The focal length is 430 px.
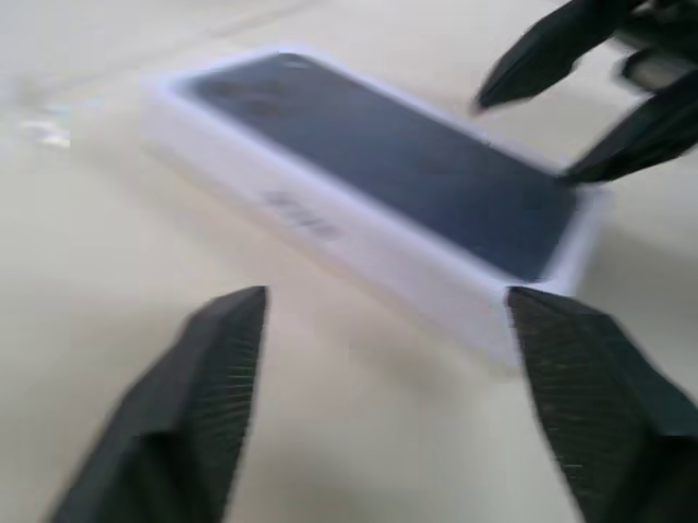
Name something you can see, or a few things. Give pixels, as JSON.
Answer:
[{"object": "box", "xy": [381, 153]}]

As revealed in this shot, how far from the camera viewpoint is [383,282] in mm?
155

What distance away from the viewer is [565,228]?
0.16 metres

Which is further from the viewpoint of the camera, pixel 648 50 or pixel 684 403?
pixel 648 50

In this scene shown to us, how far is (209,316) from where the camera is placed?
0.253ft

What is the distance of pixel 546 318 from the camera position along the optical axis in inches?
3.28

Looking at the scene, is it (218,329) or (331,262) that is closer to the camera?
(218,329)

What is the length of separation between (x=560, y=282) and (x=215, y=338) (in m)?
0.11

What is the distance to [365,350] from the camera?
0.444 feet

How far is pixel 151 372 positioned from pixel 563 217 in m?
0.16

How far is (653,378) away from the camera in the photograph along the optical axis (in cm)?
6.3

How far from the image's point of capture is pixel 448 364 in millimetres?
136

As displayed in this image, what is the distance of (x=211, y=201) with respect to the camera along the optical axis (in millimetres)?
174

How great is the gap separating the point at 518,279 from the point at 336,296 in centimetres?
6.0

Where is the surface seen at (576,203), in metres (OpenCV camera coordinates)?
(0.094, -0.025, 0.175)

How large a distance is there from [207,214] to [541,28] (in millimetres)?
149

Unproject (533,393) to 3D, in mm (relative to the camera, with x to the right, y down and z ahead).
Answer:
(38, 27, 87)
